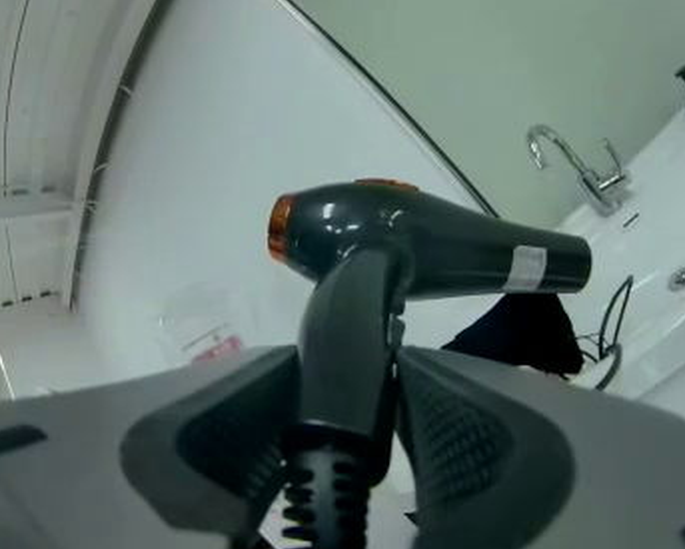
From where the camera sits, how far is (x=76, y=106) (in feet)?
4.361

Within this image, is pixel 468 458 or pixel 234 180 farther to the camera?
pixel 234 180

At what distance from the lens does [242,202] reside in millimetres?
1108

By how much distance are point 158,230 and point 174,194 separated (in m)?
0.281

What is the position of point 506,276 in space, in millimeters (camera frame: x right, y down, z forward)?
(85, 4, 147)

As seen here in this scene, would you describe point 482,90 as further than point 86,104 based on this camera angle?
No

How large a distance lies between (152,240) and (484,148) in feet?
5.580

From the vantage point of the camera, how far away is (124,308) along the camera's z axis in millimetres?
2010

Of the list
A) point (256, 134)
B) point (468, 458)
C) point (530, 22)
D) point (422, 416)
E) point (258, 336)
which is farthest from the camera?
point (258, 336)

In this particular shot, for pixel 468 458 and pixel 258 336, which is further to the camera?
pixel 258 336

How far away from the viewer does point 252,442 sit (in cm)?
9.3

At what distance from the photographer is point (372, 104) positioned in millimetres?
759

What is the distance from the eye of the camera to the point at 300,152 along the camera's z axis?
0.919 m

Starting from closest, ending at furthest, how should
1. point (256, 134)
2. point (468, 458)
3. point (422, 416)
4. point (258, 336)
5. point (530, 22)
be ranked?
point (468, 458)
point (422, 416)
point (530, 22)
point (256, 134)
point (258, 336)

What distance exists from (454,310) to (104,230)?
2419mm

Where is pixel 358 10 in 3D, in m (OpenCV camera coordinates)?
(0.058, -0.925, 0.803)

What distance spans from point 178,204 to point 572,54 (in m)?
1.675

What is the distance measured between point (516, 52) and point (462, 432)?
999 millimetres

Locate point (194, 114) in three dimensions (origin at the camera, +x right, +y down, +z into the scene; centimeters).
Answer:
(-67.6, -68.7, 113.4)

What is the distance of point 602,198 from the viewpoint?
20.47 inches

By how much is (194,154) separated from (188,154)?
0.051 meters

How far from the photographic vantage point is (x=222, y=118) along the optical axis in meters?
1.056

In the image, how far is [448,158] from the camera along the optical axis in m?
0.842
